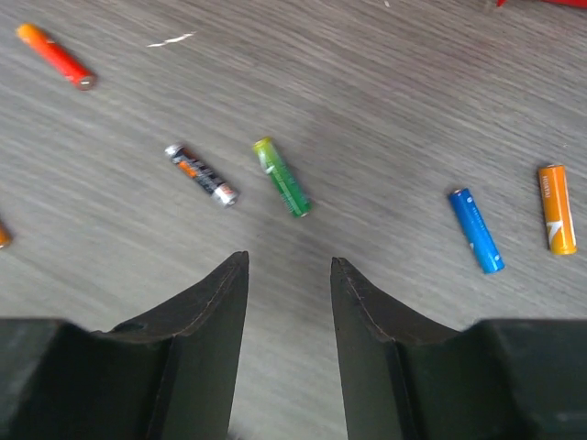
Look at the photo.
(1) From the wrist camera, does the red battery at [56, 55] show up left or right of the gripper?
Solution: left
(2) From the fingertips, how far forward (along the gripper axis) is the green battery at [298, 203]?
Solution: 3.8cm
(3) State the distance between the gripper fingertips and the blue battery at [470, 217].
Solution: 9.2cm
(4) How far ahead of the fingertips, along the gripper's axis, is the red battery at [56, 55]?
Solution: 10.1cm
